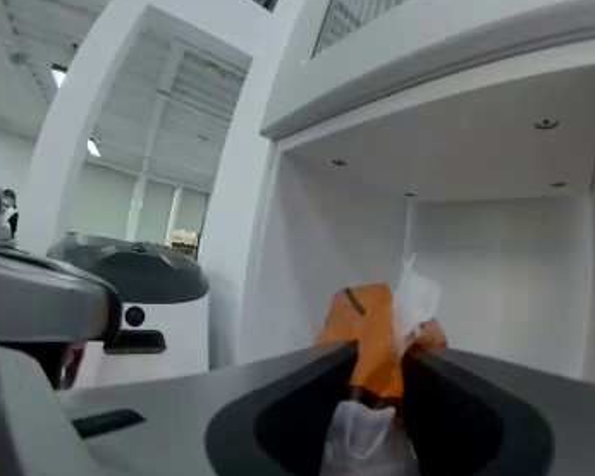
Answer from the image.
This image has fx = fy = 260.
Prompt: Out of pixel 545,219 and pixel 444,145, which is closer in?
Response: Pixel 444,145.

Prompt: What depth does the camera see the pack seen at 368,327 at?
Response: 4.2 inches.

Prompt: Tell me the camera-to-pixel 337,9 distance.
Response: 7.4 inches.

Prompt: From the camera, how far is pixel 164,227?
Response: 206.4 inches.

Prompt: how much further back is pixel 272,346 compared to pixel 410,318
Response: 6.1 inches.

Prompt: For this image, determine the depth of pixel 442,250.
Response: 12.5 inches.

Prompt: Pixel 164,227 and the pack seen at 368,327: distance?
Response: 227.8 inches.

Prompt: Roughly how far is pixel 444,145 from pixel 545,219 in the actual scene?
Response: 7.0 inches.

